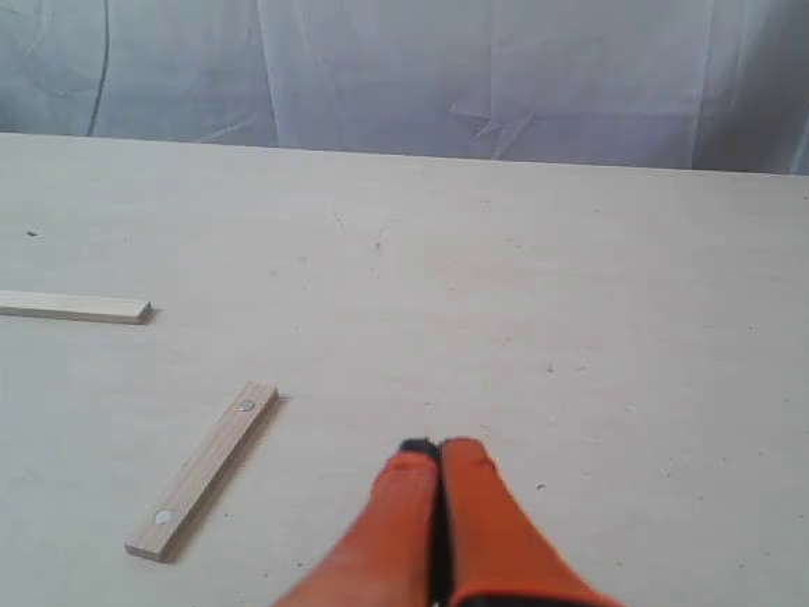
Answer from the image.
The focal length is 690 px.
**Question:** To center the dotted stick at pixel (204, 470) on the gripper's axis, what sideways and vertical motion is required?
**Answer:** 11.6 cm to the left / 12.4 cm down.

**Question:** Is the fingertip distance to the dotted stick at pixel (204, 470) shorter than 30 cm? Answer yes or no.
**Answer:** Yes.

